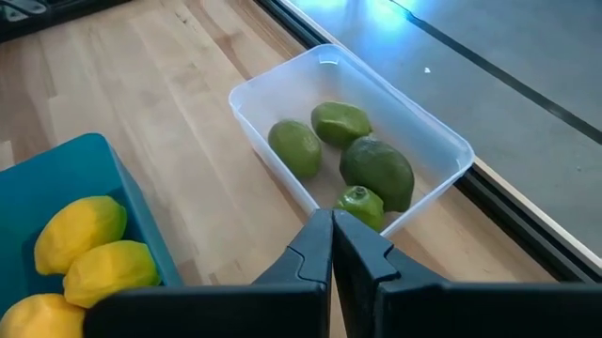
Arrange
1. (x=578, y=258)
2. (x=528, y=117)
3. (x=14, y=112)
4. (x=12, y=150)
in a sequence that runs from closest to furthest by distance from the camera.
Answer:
(x=578, y=258)
(x=12, y=150)
(x=14, y=112)
(x=528, y=117)

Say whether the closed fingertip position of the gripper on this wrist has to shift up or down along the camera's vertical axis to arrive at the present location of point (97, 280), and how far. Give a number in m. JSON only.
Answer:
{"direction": "down", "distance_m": 0.055}

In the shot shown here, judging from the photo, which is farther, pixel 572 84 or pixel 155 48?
pixel 572 84

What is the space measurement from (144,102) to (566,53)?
2170 millimetres

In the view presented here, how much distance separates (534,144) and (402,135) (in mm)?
1431

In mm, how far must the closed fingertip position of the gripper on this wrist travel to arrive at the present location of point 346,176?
163

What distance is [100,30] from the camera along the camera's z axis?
0.461 meters

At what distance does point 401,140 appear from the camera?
28.9 cm

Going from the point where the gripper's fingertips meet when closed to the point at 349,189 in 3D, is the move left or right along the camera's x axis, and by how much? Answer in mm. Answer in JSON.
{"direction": "right", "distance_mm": 23}

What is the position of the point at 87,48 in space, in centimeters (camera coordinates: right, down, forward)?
(-31.7, -17.6, 43.8)

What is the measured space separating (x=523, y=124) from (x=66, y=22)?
168.8 cm

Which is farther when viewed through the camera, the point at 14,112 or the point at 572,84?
the point at 572,84

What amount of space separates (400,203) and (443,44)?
72.48 inches

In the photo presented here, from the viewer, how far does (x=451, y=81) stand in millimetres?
1598

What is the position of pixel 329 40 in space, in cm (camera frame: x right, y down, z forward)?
(3.0, -16.8, 39.6)

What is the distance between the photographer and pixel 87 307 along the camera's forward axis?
8.04 inches

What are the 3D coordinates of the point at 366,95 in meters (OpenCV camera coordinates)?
(0.059, -0.074, 0.301)

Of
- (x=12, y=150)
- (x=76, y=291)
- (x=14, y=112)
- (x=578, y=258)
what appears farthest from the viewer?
(x=14, y=112)

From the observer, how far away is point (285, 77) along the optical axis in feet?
1.002

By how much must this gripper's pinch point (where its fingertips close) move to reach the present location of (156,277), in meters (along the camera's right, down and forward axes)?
(-0.119, 0.059, 0.110)

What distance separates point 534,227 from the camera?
0.818ft

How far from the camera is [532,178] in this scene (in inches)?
49.88

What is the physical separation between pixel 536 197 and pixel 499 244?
1.234 metres

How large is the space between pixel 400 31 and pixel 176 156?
187.7 cm

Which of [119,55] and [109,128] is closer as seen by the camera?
[109,128]

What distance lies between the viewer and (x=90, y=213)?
22.9 centimetres

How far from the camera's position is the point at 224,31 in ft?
1.460
